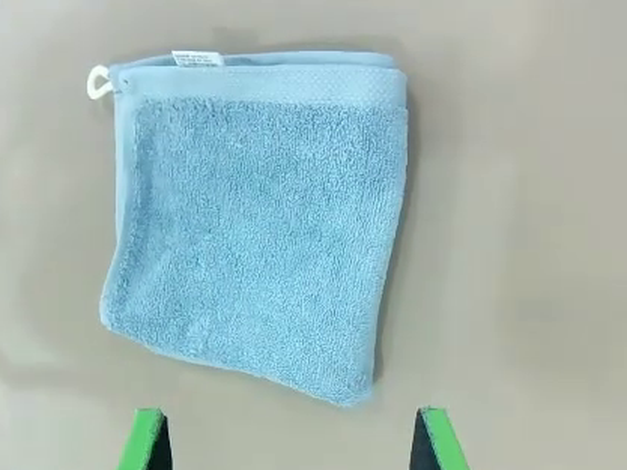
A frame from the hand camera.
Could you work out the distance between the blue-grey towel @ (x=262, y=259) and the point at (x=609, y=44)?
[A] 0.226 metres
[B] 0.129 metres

A

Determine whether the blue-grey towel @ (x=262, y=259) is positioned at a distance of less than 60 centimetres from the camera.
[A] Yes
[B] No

A

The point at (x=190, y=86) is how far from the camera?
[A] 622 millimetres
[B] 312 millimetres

B

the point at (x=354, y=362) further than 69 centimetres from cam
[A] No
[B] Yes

A

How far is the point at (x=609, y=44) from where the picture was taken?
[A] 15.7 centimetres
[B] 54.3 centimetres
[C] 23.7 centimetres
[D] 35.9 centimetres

C

